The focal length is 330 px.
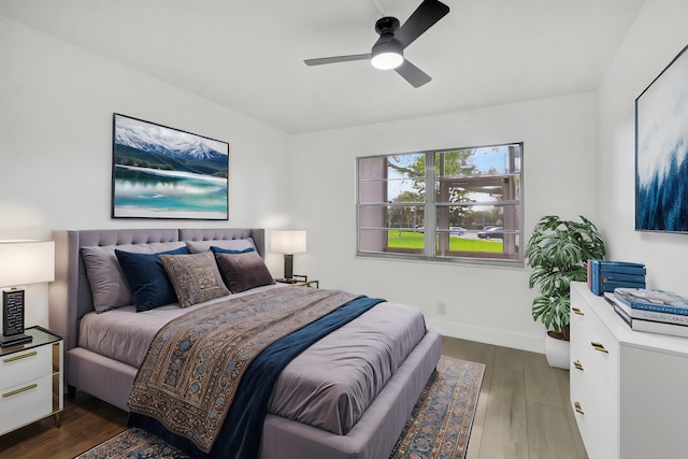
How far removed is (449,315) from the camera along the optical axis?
12.6 feet

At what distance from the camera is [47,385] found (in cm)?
204

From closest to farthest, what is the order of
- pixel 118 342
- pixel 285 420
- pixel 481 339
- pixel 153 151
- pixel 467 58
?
pixel 285 420
pixel 118 342
pixel 467 58
pixel 153 151
pixel 481 339

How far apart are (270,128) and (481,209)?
2.89 metres

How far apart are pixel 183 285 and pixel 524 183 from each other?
343cm

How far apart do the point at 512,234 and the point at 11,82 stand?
14.6 feet

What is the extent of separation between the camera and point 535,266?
3070 millimetres

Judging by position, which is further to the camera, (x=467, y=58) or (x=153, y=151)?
(x=153, y=151)

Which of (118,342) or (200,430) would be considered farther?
(118,342)

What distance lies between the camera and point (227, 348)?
181 cm

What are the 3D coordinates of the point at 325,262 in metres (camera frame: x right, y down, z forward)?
(-0.27, 0.47, 4.67)

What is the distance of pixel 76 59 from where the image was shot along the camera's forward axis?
8.32 feet

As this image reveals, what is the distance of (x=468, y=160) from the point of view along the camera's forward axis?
3.84 metres

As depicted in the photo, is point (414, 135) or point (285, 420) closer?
point (285, 420)

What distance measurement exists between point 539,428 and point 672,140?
5.94 ft

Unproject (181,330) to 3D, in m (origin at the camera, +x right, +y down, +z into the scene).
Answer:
(-1.00, 0.62, 2.02)

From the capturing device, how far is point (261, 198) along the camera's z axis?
4344 mm

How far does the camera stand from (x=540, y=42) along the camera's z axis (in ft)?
7.75

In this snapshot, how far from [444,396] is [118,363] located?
227 centimetres

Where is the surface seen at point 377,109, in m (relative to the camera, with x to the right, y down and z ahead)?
(0.38, -1.36, 3.75)

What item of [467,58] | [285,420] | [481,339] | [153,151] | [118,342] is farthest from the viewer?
[481,339]

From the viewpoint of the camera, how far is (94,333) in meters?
2.32

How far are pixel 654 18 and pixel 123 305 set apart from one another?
154 inches
